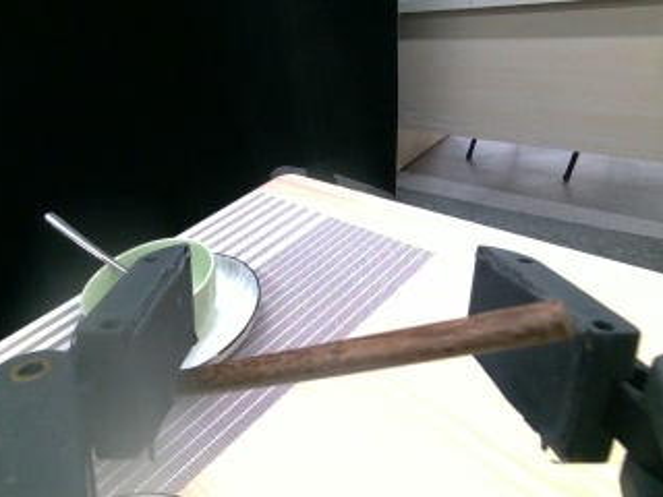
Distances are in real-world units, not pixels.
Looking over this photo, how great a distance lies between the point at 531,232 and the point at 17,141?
1.559 metres

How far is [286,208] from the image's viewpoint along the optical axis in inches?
23.78

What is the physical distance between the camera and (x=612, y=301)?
391 mm

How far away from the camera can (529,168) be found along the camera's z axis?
76.07 inches

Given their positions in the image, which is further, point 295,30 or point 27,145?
point 295,30

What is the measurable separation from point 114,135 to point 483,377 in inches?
48.22

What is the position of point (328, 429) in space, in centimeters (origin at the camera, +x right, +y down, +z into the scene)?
(-0.3, 13.1, 32.6)

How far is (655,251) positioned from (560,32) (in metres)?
0.705

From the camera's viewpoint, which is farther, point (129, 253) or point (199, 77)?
point (199, 77)

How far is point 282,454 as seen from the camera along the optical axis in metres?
0.314

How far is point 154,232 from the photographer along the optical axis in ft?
4.750

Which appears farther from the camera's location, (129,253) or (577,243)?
(577,243)

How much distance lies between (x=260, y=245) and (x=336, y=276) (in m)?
0.118

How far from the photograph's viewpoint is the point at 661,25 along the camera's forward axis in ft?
3.903

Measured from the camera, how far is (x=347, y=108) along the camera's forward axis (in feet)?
5.128

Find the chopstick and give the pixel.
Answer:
(371, 353)

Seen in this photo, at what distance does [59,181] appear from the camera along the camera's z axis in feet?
3.765

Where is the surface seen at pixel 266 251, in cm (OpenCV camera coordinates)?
(-7.7, 0.4, 52.4)
